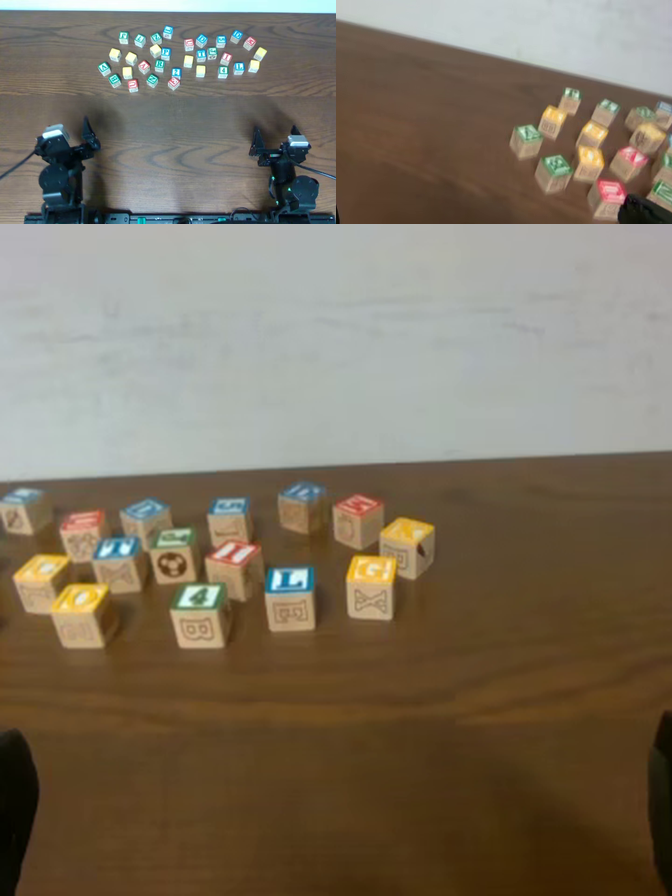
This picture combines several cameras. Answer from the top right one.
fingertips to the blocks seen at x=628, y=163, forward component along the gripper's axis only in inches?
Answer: The blocks seen at x=628, y=163: 9.3 inches.
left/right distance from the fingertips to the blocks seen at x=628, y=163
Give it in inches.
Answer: Estimate: 7.6 inches to the right.
